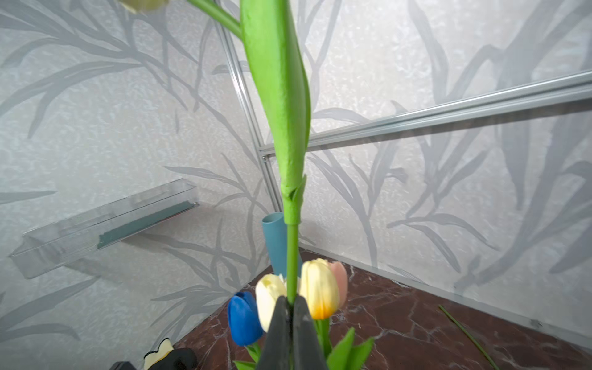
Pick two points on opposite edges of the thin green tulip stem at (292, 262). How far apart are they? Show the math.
Real size ≈ 3.3 cm
Edge pixels: (292, 224), (292, 304)
Apparent size = 304 - 224 = 80 px
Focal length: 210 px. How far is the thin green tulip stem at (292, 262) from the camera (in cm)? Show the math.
Depth = focal length · real size / apparent size = 210 · 3.3 / 80 = 8.7 cm
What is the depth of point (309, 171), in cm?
70.4
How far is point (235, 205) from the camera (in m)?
0.79
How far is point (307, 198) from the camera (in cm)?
76.3
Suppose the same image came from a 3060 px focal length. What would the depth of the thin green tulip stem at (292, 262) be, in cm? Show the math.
Depth = focal length · real size / apparent size = 3060 · 3.3 / 80 = 126.2 cm
